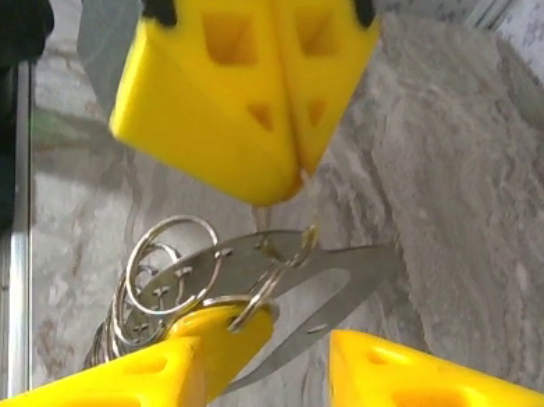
(1) Judging from the image, how far is the spot at <144, 71> from the spot at <514, 143>? Measure in cm. Number only.
Solution: 68.5
(2) Now determine: the spot at <516, 260> or the spot at <144, 71>, which is farther from the camera?
Solution: spot at <516, 260>
(3) The spot at <66, 327> is how far from the camera? Measure in cm. Number only.
Solution: 36.2
